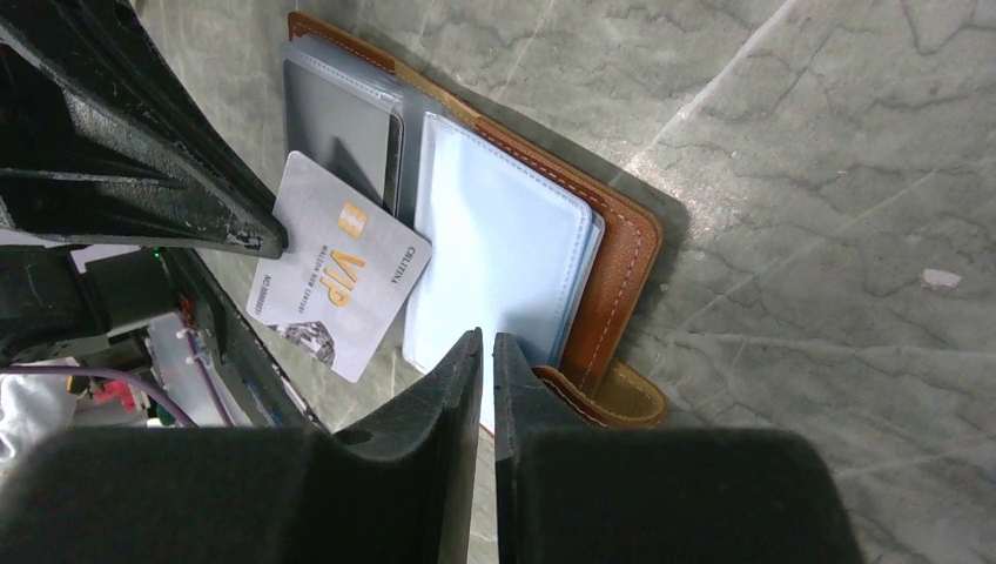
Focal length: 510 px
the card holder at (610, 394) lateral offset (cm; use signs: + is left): -3
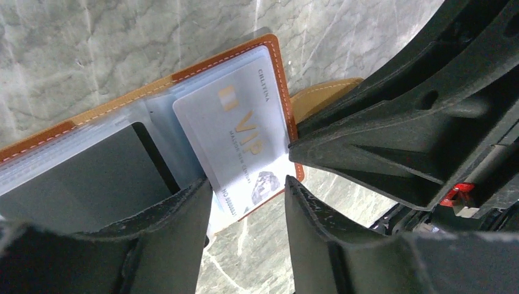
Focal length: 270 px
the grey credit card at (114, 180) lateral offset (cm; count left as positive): 5
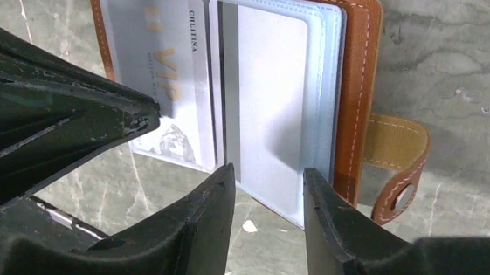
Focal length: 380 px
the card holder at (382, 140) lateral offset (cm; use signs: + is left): -4
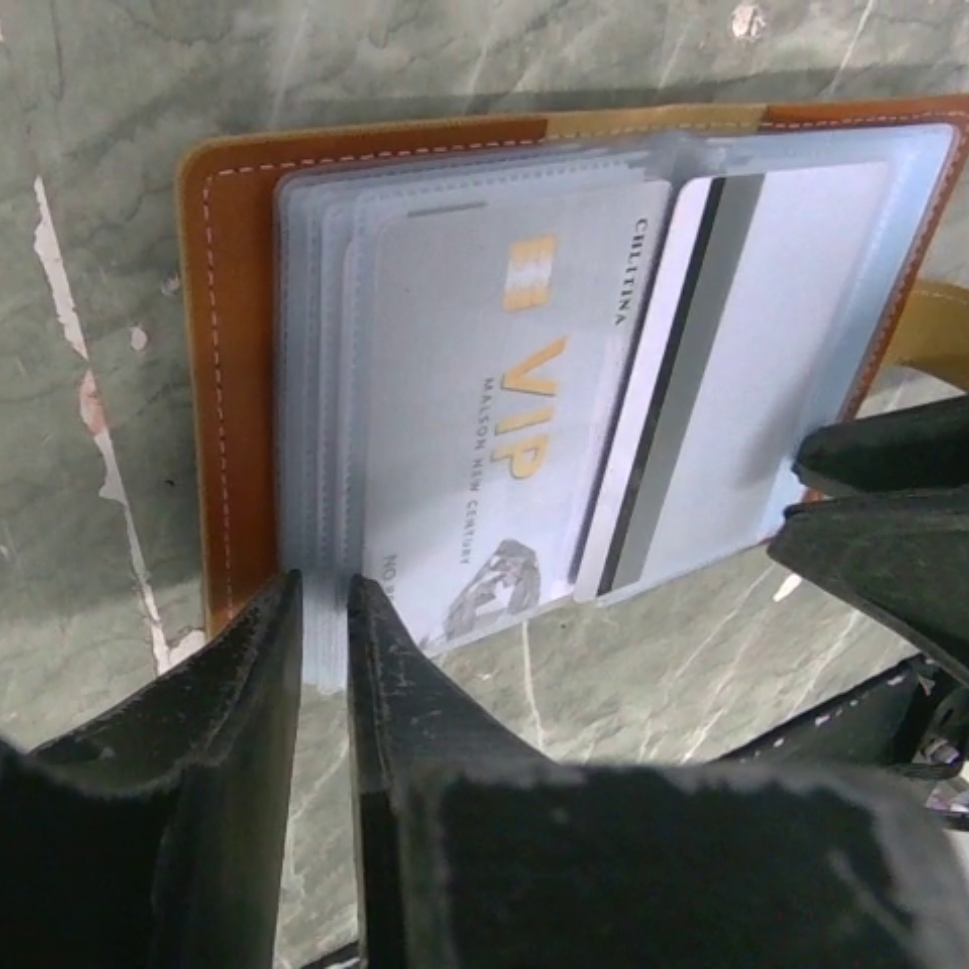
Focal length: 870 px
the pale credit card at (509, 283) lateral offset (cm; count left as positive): -3
